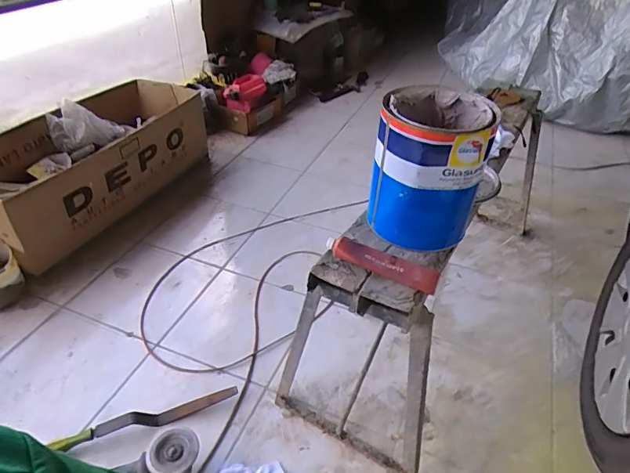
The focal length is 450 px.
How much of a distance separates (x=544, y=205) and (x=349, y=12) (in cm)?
165.9

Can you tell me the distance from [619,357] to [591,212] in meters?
0.98

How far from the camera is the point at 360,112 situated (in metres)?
2.17

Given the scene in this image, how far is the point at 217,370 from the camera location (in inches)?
43.00

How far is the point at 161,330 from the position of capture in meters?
1.22

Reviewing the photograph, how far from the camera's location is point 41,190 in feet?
4.39

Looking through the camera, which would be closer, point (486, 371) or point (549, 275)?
point (486, 371)

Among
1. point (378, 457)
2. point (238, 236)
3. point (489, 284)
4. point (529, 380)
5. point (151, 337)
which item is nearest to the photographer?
point (378, 457)

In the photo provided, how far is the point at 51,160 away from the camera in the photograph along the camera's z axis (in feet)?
5.72

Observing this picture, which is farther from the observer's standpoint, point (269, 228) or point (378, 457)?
point (269, 228)

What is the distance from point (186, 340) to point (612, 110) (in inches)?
81.85

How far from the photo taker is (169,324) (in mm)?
1235

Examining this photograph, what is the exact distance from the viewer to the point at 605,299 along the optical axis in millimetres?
1085

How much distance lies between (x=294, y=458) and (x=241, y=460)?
4.21 inches

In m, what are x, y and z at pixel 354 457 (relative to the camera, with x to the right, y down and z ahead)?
(0.081, 0.455, 0.920)

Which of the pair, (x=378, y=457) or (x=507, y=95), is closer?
(x=378, y=457)

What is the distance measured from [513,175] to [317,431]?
130.8 centimetres

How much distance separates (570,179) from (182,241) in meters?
1.57

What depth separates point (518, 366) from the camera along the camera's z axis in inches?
44.32

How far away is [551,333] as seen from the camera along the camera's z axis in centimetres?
119.8

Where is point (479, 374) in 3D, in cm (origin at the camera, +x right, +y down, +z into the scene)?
(40.5, 34.0, 109.9)

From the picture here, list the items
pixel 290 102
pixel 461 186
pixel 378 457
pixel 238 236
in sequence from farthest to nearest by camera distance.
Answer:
1. pixel 290 102
2. pixel 238 236
3. pixel 378 457
4. pixel 461 186

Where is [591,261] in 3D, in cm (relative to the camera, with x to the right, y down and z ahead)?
(87.5, 7.8, 141.4)
